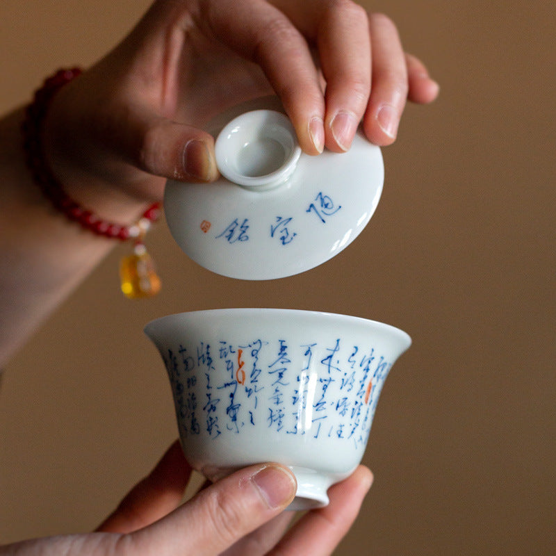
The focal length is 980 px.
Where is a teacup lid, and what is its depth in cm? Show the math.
Location: (274, 201)
Edge pixels: (168, 224), (383, 174)
Apparent span = sqrt((383 - 168)^2 + (224 - 174)^2) = 221 px
Real span ≈ 7.8 cm
Distance = focal length * real span / apparent span = 980 * 7.8 / 221 = 34.6 cm
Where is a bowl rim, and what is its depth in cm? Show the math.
Location: (283, 313)
Edge pixels: (150, 322), (409, 334)
Apparent span = sqrt((409 - 150)^2 + (334 - 322)^2) = 259 px
Real span ≈ 8.7 cm
Distance = focal length * real span / apparent span = 980 * 8.7 / 259 = 32.9 cm
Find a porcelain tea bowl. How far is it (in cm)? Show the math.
Location: (276, 390)
Edge pixels: (169, 377), (376, 402)
Apparent span = sqrt((376 - 169)^2 + (402 - 377)^2) = 209 px
Real span ≈ 7.1 cm
Distance = focal length * real span / apparent span = 980 * 7.1 / 209 = 33.3 cm
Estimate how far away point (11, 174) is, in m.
0.462
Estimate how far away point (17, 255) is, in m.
0.464
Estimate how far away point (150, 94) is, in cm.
42.8
